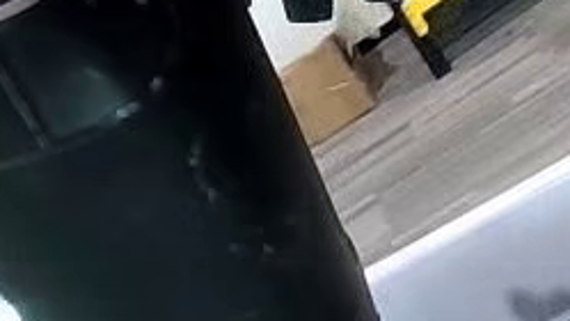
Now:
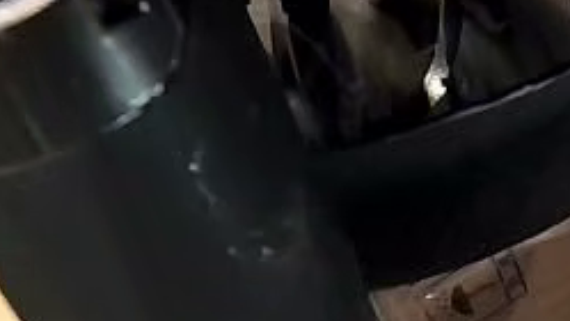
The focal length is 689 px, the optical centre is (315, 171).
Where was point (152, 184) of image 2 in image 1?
on the gripper
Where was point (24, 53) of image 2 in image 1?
on the gripper
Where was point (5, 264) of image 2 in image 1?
on the gripper
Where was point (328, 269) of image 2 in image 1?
on the gripper
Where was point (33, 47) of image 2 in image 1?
on the gripper
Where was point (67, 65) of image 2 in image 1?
on the gripper
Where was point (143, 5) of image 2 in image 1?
on the gripper
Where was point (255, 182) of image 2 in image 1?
on the gripper
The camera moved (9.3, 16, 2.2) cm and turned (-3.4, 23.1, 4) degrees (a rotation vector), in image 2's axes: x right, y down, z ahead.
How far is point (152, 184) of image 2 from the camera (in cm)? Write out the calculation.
Same point in image 1: it moves with the camera, so can't triangulate
Depth: about 5.7 cm
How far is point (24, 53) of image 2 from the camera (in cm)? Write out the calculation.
Same point in image 1: it moves with the camera, so can't triangulate
Depth: about 5.2 cm
